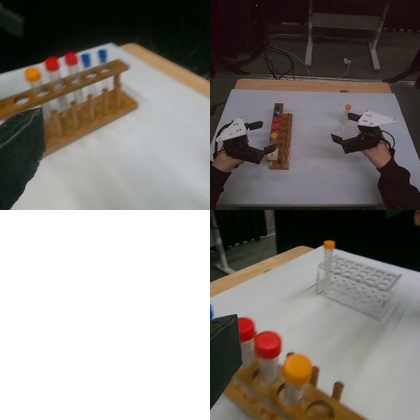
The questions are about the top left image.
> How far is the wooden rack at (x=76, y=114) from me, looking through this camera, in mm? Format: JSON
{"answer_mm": 308}
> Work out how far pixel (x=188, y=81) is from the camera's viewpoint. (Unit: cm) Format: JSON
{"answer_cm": 49.7}
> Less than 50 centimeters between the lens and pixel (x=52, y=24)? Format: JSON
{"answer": false}
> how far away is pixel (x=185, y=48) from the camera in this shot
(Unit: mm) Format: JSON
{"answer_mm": 1442}
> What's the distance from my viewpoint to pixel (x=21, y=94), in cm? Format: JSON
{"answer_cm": 29.4}
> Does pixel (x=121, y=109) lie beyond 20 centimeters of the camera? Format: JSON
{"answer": true}
